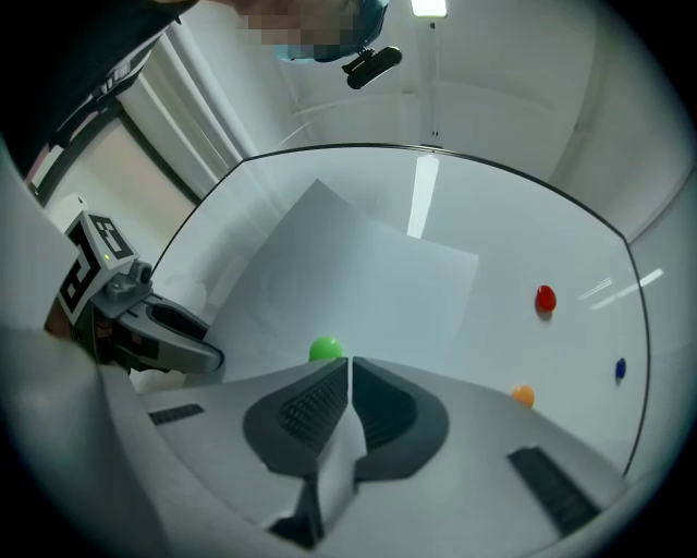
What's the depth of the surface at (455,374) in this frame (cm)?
Close to 11.6 centimetres.

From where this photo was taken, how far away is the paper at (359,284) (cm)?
Roughly 16.9 centimetres from the viewpoint.

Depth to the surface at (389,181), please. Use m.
The camera is 0.231 metres from the surface at (389,181).

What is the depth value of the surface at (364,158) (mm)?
I'd estimate 274 millimetres.

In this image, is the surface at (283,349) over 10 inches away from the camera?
no

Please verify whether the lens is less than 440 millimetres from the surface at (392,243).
yes

